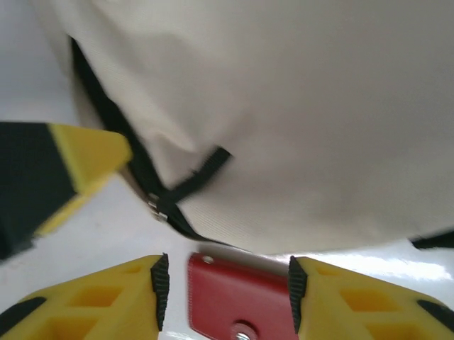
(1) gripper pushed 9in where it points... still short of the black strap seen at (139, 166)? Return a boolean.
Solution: false
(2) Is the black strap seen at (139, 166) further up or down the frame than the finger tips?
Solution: The black strap seen at (139, 166) is further up in the frame.
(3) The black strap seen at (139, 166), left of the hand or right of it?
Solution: For the black strap seen at (139, 166), it's left.
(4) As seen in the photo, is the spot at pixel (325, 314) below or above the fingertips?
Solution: The spot at pixel (325, 314) appears below the fingertips in the photo.
